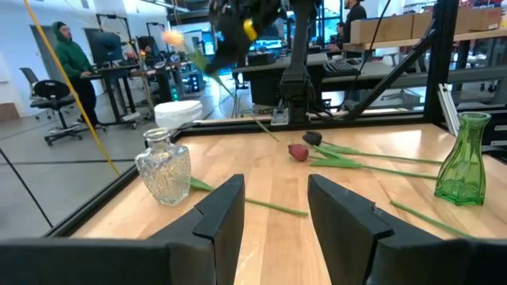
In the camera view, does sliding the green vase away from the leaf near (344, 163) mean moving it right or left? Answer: right
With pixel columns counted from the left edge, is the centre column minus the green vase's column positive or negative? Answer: negative
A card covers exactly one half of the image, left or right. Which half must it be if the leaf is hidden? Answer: right
